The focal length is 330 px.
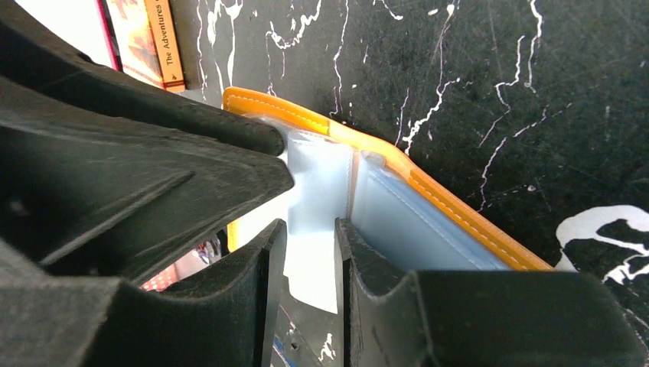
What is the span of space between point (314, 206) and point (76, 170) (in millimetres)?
88

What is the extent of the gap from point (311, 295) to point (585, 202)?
13.1 centimetres

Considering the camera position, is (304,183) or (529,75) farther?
(304,183)

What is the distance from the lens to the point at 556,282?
33 millimetres

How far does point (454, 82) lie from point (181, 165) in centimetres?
8.7

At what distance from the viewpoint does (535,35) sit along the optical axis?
0.249 feet

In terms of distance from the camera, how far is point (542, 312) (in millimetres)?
31

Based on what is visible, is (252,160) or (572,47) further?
(252,160)

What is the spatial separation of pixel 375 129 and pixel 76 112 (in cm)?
9.4

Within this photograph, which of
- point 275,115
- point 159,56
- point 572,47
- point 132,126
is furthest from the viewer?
point 159,56

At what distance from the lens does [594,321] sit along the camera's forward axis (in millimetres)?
30

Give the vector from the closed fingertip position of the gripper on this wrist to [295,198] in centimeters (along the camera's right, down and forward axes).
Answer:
(-0.6, -1.2, 0.4)

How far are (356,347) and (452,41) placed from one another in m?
0.085

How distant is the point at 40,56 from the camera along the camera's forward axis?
109mm

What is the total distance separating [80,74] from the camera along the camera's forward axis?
11.3 cm

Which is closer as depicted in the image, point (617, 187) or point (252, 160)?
point (617, 187)

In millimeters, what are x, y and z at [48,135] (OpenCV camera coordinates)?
(-72, -13, 85)

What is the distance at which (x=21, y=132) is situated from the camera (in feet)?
0.288

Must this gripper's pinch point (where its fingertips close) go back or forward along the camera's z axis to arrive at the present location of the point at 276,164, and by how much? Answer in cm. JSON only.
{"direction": "back", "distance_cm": 3.1}

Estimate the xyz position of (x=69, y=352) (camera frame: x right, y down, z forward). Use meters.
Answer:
(-0.024, 0.015, 0.031)

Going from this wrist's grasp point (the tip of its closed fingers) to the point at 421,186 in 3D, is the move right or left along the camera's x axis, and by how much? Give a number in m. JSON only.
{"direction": "right", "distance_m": 0.040}

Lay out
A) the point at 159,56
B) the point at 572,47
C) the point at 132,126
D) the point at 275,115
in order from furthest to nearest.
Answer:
the point at 159,56
the point at 275,115
the point at 132,126
the point at 572,47

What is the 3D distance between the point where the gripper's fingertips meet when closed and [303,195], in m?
0.014

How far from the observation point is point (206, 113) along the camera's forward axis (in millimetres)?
130

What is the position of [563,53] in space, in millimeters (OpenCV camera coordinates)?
(53, -30, 73)

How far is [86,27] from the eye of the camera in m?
0.348

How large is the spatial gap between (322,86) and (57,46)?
0.319 feet
